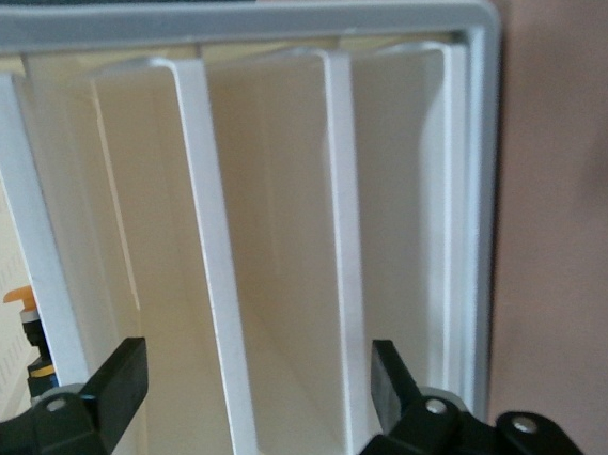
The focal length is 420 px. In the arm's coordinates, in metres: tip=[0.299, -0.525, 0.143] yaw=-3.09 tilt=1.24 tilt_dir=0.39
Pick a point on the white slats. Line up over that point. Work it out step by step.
White slats: at (220, 269)
Spot straight below the gripper: (539, 285)
Error right in the picture ≈ -0.026 m
Error up in the picture ≈ 0.030 m
Picture right, in the arm's axes = (cos(yaw), sin(yaw)) = (cos(-3.09), sin(-3.09)) = (-0.999, -0.052)
Picture up, in the arm's axes = (-sin(yaw), cos(yaw)) = (0.052, -0.999)
Move = error right × picture right + error up × picture up = -0.026 × (-0.999, -0.052) + 0.030 × (0.052, -0.999) = (0.028, -0.029) m
New position = tip + move = (0.299, -0.525) + (0.028, -0.029) = (0.327, -0.554) m
Distance to move = √(0.028² + (-0.029)²) = 0.040 m
Lined up before the move (within 0.02 m)? 0.040 ≥ 0.02, so no
